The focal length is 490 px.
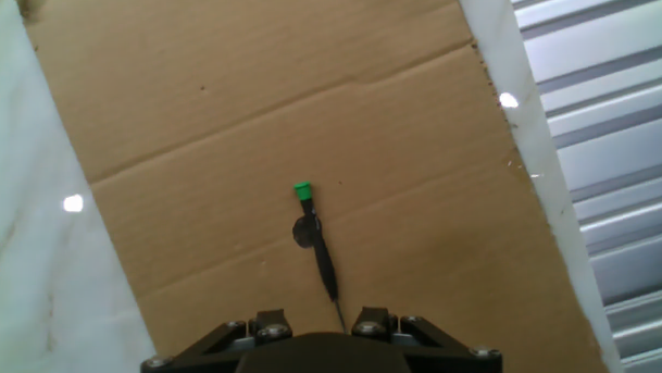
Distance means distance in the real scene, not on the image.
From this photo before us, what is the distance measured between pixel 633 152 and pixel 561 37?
0.095m

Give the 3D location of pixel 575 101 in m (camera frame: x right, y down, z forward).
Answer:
(0.171, -0.059, 0.344)

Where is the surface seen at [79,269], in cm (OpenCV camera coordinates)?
(-18.2, 6.0, 35.9)

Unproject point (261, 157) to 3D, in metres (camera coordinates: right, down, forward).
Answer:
(-0.049, -0.021, 0.345)

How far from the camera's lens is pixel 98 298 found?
0.360 m

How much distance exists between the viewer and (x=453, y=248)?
343 millimetres

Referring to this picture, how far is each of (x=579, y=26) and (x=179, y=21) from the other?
0.278 m

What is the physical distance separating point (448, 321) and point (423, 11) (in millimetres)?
215

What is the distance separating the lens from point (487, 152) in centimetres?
34.0

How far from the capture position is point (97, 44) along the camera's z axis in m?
0.346

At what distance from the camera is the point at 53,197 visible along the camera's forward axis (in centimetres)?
35.8

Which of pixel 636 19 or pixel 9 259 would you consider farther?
pixel 9 259

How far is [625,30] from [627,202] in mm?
119

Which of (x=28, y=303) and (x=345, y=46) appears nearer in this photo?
(x=345, y=46)

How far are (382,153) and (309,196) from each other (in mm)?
59

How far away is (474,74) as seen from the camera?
33.8 centimetres

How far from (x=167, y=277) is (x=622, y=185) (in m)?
0.327

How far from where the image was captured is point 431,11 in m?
0.337

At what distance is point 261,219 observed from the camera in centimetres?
34.7

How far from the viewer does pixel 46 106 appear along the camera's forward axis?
0.354m
